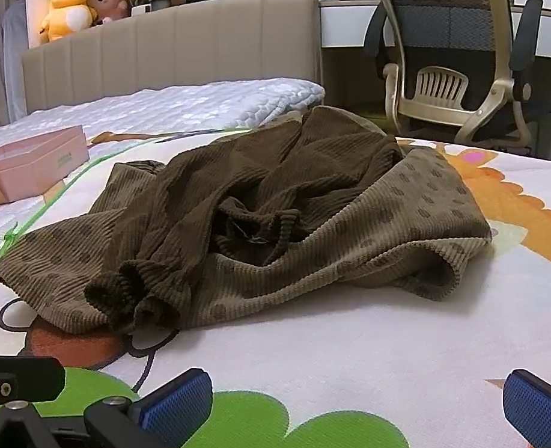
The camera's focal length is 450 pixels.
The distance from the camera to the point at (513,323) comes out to 23.1 cm.
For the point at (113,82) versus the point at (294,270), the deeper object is the point at (113,82).
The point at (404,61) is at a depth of 142.0 cm.
